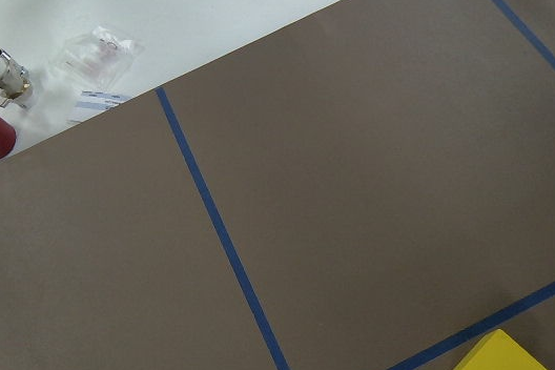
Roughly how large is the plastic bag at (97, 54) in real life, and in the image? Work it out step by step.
Physical span ≈ 9.9 cm
Edge pixels: (78, 82), (114, 31)
Apparent span = √((114 - 78)² + (82 - 31)²) = 62 px
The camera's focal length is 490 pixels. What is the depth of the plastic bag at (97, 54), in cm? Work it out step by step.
Depth = focal length × physical span / apparent span = 490 × 9.9 / 62 = 78.2 cm
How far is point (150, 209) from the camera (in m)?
0.525
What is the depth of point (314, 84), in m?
0.556
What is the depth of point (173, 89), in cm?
58.0
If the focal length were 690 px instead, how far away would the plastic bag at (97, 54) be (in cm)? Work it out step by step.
Depth = focal length × physical span / apparent span = 690 × 9.9 / 62 = 110.2 cm
